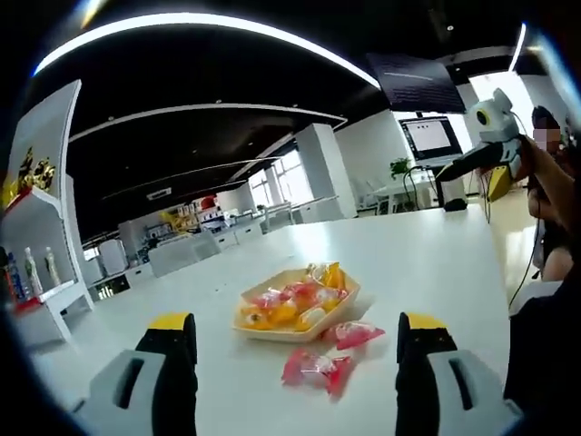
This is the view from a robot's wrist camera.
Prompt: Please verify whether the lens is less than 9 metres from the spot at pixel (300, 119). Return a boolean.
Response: True

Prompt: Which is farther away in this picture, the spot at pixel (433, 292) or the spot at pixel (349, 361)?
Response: The spot at pixel (433, 292).

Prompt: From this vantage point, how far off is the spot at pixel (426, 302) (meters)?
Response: 0.2 metres.

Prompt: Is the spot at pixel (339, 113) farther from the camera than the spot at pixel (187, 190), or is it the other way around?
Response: The spot at pixel (187, 190).

